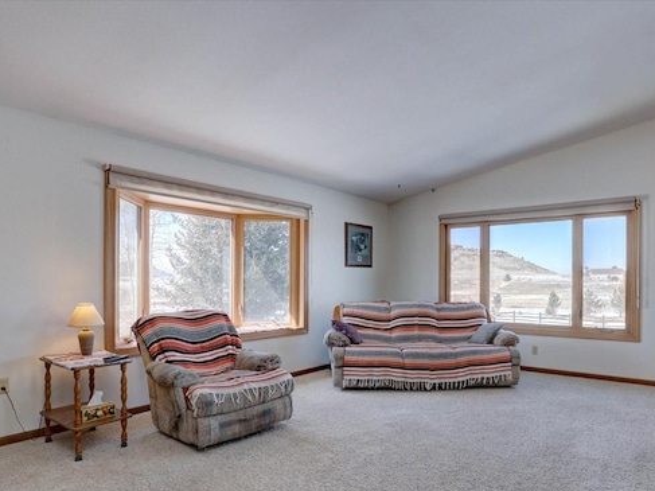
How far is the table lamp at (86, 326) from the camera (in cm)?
308.4
